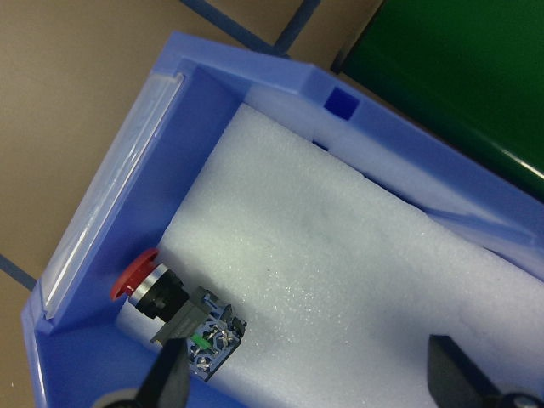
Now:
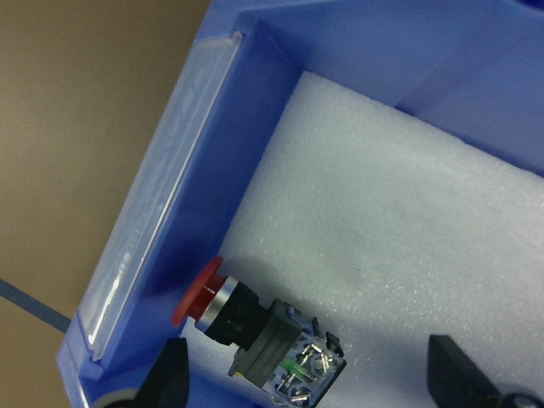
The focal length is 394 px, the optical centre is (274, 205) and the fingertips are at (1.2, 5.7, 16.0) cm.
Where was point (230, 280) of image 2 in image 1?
[161, 268]
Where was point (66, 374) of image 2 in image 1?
[26, 327]
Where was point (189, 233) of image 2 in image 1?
[134, 226]
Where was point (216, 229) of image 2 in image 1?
[158, 224]
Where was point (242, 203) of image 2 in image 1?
[181, 206]
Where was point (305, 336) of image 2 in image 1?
[212, 318]
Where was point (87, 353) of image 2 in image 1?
[42, 312]
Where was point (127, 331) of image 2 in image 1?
[75, 299]
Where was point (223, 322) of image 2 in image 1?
[149, 300]
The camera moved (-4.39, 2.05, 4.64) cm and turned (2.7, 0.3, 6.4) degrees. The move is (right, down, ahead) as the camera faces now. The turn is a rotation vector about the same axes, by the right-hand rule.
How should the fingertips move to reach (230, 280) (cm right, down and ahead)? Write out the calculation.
In image 1: (161, 268)
Lens distortion: small
Without the rotation = (161, 268) rotated by (-2.7, -0.3, -6.4) degrees = (167, 300)
Disparity in x = 167 - 230 = -63 px
Pixels from centre = 167 - 274 = -107 px
Depth = (focal length * move right - pixels from centre * move ahead) / disparity = (394 * (-4.39) - (-107) * 4.64) / (-63) = (-1729.66 - (-496.48)) / (-63) = -1233.18 / (-63) = 19.6 cm
Right of the camera = (x - centre x) * depth / focal length = (230 - 274) * 19.6 / 394 = -2.2 cm
Down from the camera = (y - centre y) * depth / focal length = (280 - 205) * 19.6 / 394 = 3.7 cm
Offset = (right, down, depth) - fingertips = (-2.2, 3.7, 19.6) - (1.2, 5.7, 16.0) = (-3.4, -2.0, 3.6) cm
Between the fingers? no
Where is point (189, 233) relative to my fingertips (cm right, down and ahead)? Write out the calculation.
In image 1: (134, 226)
Lens distortion: small
Without the rotation = (134, 226) rotated by (-2.7, -0.3, -6.4) degrees = (135, 260)
Disparity in x = 135 - 189 = -54 px
Pixels from centre = 135 - 274 = -139 px
Depth = (focal length * move right - pixels from centre * move ahead) / disparity = (394 * (-4.39) - (-139) * 4.64) / (-54) = (-1729.66 - (-644.96)) / (-54) = -1084.7 / (-54) = 20.1 cm
Right of the camera = (x - centre x) * depth / focal length = (189 - 274) * 20.1 / 394 = -4.3 cm
Down from the camera = (y - centre y) * depth / focal length = (233 - 205) * 20.1 / 394 = 1.4 cm
Offset = (right, down, depth) - fingertips = (-4.3, 1.4, 20.1) - (1.2, 5.7, 16.0) = (-5.5, -4.3, 4.1) cm
Between the fingers? no
